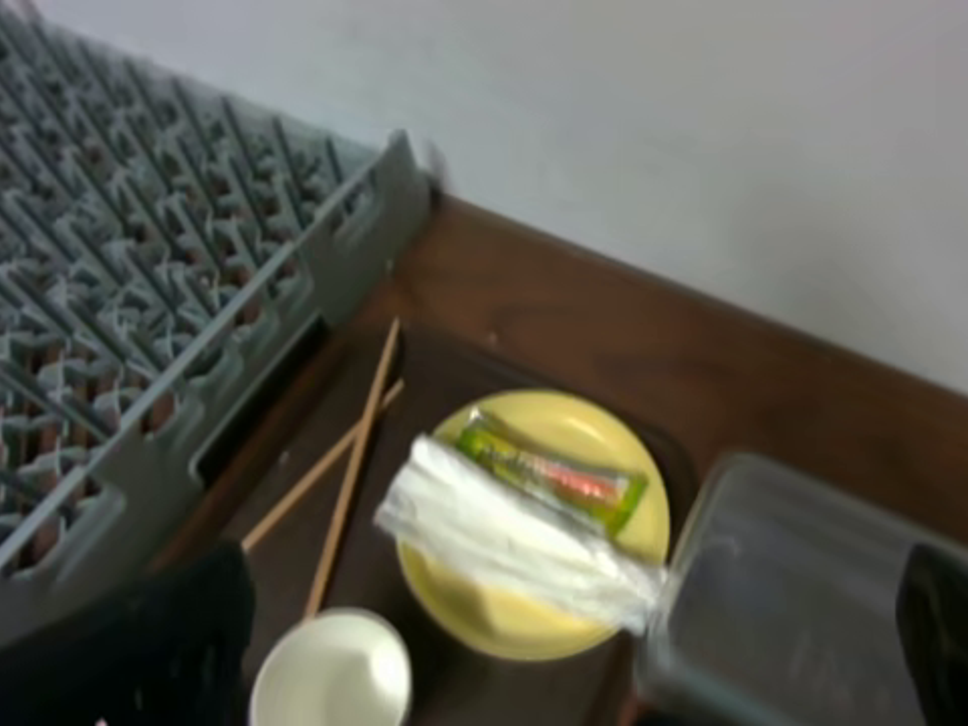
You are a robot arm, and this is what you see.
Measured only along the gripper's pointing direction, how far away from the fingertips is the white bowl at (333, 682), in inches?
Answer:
7.4 in in the pointing direction.
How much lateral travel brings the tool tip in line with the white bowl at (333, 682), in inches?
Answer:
Roughly 5.3 in to the left.
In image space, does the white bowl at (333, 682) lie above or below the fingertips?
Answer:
In the frame, the white bowl at (333, 682) is below the fingertips.
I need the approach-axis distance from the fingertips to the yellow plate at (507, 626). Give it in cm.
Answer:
Still 24.5 cm.
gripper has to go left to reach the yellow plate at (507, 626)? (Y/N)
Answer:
Y.
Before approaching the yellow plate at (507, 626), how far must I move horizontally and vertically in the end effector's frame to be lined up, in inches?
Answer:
Shift 1.6 in to the left and 10.4 in down.
